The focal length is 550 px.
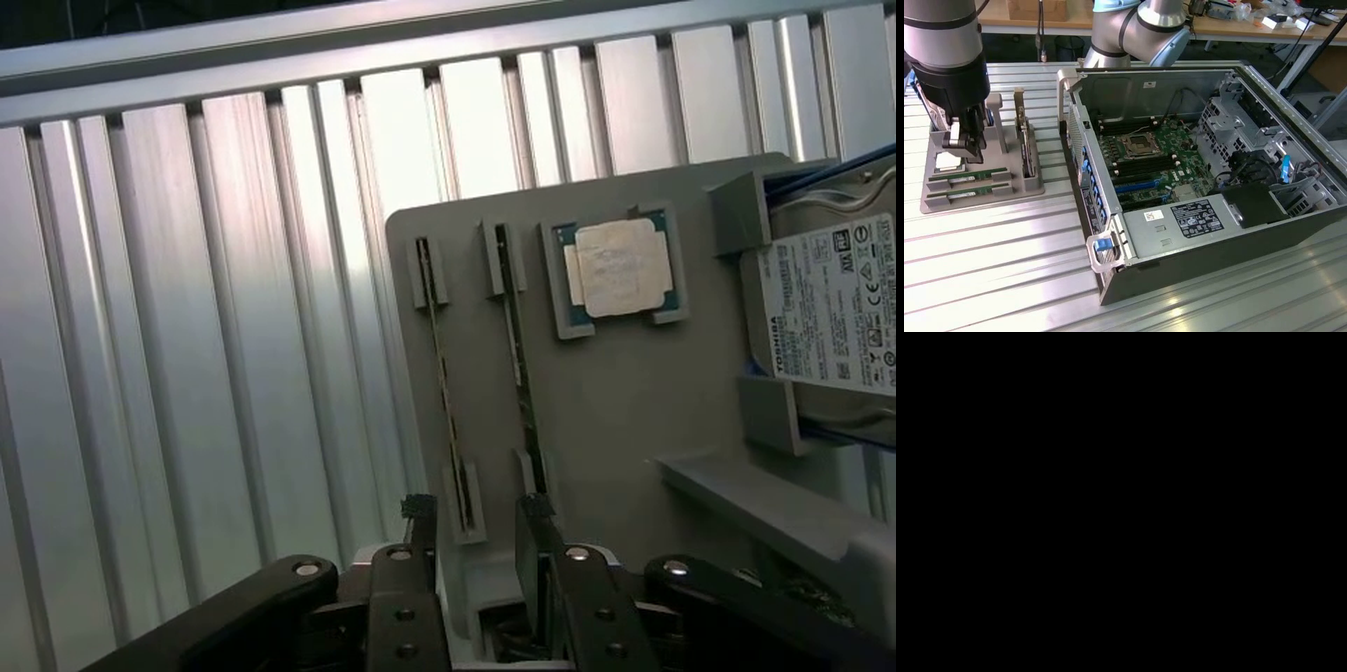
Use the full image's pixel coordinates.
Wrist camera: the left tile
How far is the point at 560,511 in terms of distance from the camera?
26.3 cm

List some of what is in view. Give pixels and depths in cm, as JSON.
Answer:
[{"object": "white label", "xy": [837, 301], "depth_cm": 20.5}]

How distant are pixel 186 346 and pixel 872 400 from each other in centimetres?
29.5

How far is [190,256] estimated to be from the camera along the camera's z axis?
0.902 ft

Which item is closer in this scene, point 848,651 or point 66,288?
point 848,651

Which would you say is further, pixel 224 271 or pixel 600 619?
pixel 224 271

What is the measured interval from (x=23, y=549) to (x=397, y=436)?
7.76 inches

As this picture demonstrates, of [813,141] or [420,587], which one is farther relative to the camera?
[813,141]

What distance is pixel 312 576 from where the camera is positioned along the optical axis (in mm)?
97

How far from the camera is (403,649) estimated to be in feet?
0.248

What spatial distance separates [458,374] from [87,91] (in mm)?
232

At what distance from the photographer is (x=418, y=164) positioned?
277 millimetres

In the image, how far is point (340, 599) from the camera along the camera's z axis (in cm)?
9.9

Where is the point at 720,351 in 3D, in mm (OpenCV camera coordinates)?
(137, 5, 274)

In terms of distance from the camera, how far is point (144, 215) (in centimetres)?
27.4

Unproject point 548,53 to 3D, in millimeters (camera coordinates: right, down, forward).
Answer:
(52, -148, 279)

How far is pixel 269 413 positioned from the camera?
0.908ft

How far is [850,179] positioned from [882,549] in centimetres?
12.8
